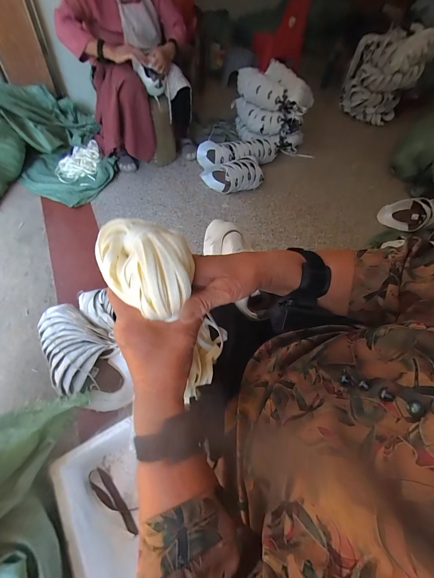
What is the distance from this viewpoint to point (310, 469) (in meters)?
0.19

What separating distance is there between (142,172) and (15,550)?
60.24 inches

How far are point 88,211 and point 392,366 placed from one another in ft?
4.55

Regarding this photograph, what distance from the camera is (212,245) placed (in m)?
0.58

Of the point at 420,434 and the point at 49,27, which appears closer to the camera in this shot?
the point at 420,434

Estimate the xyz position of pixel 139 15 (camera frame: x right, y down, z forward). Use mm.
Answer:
(-378, -1329, 1271)

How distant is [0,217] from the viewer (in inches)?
50.52

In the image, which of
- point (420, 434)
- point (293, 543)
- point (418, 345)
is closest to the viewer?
point (420, 434)

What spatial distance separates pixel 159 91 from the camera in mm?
1293

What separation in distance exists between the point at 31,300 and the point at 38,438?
609 mm

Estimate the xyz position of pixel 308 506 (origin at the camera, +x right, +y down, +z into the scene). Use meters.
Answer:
(0.065, 0.155, 0.186)

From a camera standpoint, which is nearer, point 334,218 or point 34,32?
point 334,218

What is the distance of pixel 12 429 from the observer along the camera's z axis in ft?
1.57

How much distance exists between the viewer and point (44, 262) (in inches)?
43.22

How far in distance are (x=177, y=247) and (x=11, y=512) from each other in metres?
0.60

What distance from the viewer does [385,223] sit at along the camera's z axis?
1418 millimetres

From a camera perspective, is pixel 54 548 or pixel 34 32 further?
pixel 34 32

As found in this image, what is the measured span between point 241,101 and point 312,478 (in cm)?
198.5

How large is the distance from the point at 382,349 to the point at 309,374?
0.270 ft

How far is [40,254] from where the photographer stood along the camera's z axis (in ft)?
3.67

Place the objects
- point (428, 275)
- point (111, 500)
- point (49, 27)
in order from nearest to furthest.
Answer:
point (428, 275) → point (111, 500) → point (49, 27)

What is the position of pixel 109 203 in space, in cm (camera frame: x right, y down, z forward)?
(-54.1, -43.1, 132.3)

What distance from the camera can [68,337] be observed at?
0.77 metres
